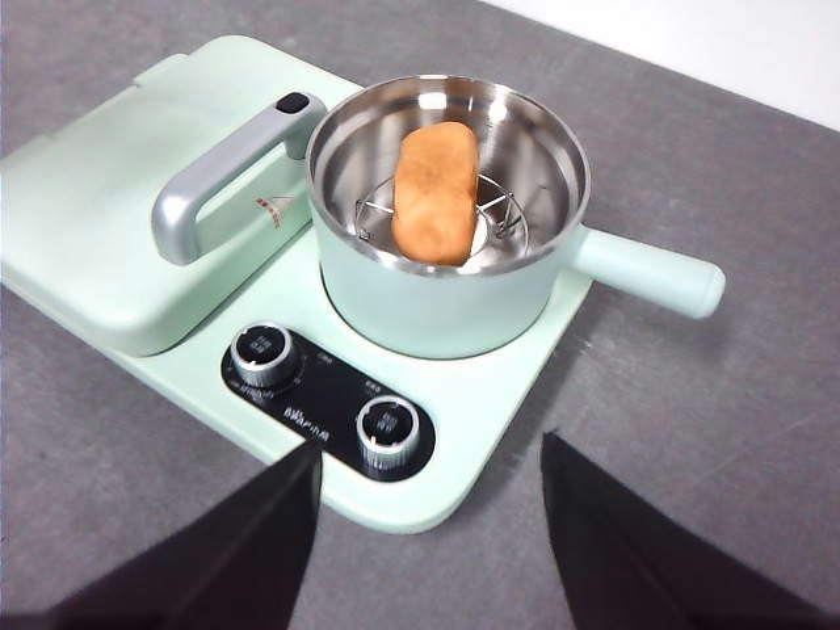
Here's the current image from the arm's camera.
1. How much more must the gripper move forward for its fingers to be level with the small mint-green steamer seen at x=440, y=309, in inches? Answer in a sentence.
Measured along the approach axis, the fingertips are short of the small mint-green steamer seen at x=440, y=309 by 7.4 in.
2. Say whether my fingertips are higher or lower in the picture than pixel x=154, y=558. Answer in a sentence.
In the picture, the fingertips appear higher than pixel x=154, y=558.
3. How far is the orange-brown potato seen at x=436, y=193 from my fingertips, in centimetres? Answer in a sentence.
Right now, the orange-brown potato seen at x=436, y=193 is 21.8 cm from the gripper tips.
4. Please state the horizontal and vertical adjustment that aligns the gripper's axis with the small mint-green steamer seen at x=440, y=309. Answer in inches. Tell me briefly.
It's 0.2 in to the right and 1.5 in down.
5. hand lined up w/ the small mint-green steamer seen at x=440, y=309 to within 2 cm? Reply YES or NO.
NO.
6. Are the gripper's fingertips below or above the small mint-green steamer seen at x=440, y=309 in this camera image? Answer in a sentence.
The gripper's fingertips appear below the small mint-green steamer seen at x=440, y=309 in the camera image.
